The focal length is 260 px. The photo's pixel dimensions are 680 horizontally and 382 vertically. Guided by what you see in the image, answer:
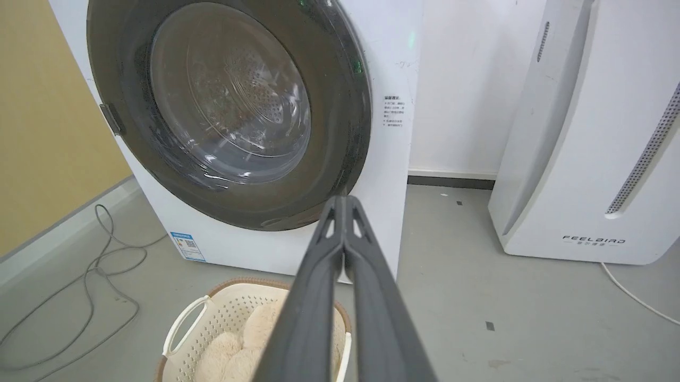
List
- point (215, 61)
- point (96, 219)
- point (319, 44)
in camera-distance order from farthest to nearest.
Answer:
point (96, 219), point (215, 61), point (319, 44)

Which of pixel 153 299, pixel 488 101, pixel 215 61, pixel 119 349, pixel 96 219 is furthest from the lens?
pixel 96 219

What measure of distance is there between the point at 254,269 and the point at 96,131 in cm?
87.1

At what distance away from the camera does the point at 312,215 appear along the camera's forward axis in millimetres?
487

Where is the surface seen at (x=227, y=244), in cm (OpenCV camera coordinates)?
(-28.7, 14.8, 67.2)

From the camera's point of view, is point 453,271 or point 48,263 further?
point 48,263

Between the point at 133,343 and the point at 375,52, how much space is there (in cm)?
80.8

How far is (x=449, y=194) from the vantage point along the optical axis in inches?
39.01

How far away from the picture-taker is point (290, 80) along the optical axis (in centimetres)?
42.8

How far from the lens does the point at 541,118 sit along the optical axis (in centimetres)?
55.4

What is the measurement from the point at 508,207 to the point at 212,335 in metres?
0.780

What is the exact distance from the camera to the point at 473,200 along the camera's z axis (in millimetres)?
947

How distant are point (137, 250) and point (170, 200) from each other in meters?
0.404

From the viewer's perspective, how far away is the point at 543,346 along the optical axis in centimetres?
53.2

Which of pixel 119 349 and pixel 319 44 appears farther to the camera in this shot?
pixel 119 349

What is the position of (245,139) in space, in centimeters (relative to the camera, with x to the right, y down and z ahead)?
(-18.8, -9.8, 52.9)

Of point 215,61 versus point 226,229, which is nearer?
point 215,61

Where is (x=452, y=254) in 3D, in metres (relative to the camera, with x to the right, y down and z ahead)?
(0.334, 0.196, 0.758)

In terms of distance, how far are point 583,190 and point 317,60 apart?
0.623 metres

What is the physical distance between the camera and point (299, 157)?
48.7cm

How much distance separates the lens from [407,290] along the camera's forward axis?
2.190 feet

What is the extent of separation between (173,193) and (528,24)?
0.982 meters

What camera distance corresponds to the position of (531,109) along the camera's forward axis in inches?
23.36
